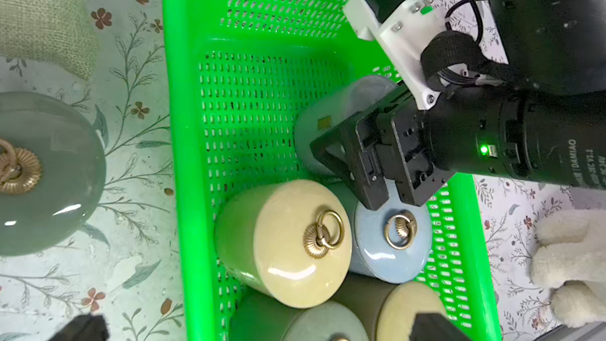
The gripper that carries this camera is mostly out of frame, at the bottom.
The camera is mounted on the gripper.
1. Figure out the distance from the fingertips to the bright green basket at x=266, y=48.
285 mm
